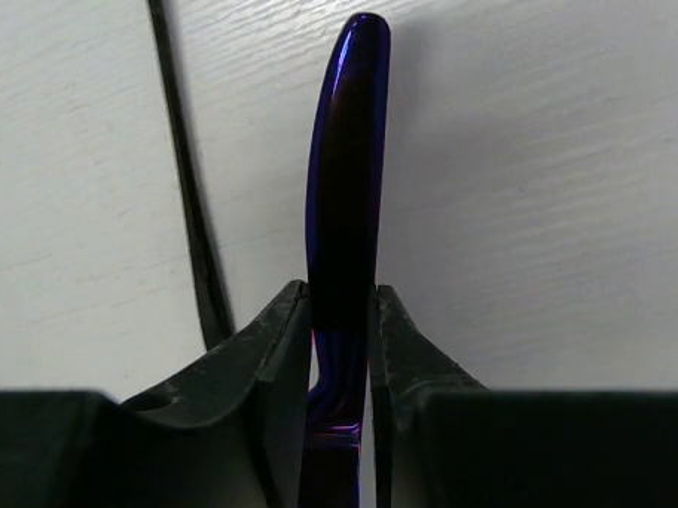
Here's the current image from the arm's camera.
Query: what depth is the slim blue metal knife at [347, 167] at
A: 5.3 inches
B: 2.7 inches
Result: A: 5.3 inches
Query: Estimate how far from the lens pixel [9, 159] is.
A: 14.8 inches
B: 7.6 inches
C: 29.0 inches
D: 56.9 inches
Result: B: 7.6 inches
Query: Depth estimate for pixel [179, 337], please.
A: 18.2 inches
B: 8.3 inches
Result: B: 8.3 inches
